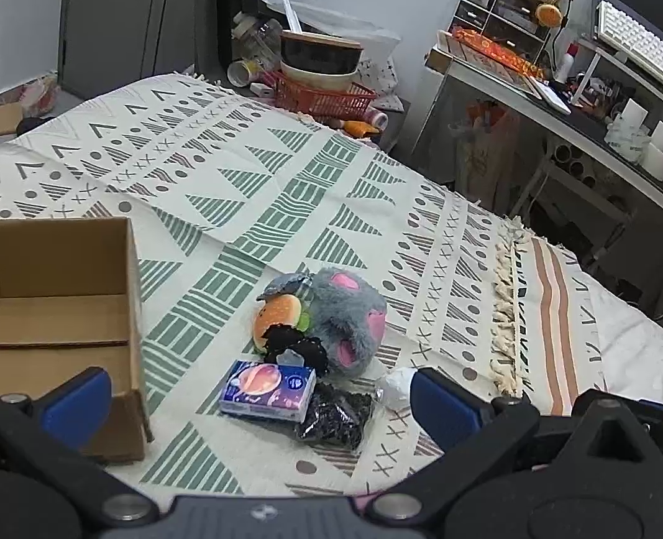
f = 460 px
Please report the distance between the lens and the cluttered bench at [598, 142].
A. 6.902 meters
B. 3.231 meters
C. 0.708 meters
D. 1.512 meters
C.
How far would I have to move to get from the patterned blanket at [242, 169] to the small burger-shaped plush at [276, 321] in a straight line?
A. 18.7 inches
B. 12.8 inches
B.
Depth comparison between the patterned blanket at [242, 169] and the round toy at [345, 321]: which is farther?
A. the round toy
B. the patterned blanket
B.
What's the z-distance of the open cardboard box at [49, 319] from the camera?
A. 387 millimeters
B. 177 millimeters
A.
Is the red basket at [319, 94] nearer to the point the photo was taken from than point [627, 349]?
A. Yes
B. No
B.
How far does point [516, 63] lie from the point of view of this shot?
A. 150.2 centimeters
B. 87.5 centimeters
B.
